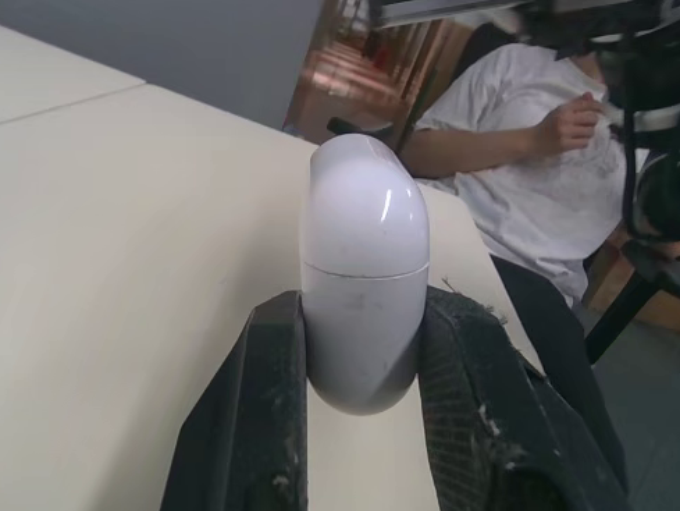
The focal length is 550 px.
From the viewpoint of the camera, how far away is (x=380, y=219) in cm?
7.9

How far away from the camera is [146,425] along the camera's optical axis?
0.192 meters

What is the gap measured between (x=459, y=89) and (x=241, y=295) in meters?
0.861

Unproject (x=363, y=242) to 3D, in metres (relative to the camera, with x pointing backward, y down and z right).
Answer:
(-0.078, -0.002, 0.003)

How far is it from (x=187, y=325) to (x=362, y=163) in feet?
0.622

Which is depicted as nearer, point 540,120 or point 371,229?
point 371,229

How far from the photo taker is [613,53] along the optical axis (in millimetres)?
267

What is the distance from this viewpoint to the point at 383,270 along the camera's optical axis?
0.258 ft

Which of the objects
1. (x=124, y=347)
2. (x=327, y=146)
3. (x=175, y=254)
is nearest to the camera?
(x=327, y=146)

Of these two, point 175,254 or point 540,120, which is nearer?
point 175,254

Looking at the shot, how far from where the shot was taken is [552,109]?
3.279 feet

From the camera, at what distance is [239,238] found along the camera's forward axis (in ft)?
1.152

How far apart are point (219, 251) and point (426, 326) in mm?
254

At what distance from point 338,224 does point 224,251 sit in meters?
0.260

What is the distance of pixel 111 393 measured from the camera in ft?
0.652

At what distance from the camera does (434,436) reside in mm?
77

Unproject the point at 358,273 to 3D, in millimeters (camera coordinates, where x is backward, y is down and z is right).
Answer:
(-79, 3, 2)

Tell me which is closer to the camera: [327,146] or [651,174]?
[327,146]

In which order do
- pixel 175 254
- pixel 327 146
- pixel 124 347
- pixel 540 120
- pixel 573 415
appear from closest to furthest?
pixel 573 415, pixel 327 146, pixel 124 347, pixel 175 254, pixel 540 120

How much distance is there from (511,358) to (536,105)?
3.387ft

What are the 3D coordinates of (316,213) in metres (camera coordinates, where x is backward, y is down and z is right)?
(-0.082, -0.006, -0.004)

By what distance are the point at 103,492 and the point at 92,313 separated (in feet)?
0.299

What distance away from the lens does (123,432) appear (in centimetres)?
18.6
